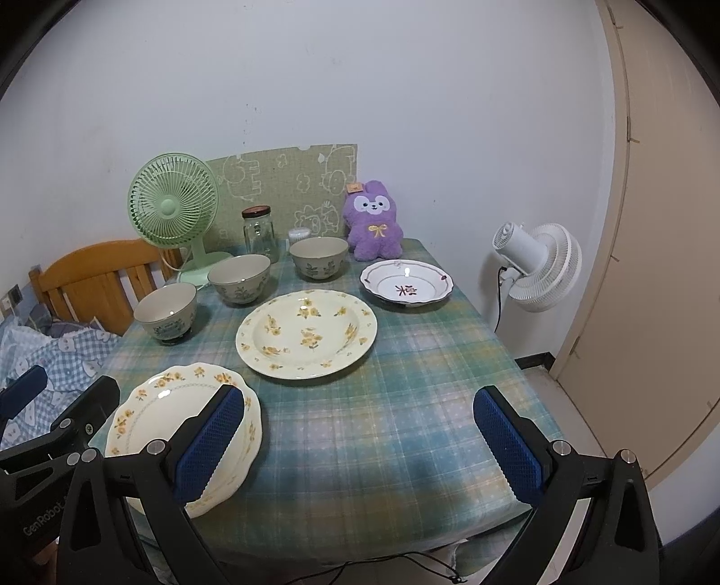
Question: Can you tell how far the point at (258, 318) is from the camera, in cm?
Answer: About 41.8 cm.

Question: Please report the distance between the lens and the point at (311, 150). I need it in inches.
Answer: It's about 25.1 in away.

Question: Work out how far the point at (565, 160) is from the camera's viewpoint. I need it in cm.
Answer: Estimated at 68.3 cm.

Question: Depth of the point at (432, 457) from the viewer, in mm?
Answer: Roughly 254 mm.

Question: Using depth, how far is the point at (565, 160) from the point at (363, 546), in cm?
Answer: 116.5 cm or so.

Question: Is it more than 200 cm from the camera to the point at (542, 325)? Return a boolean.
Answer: False

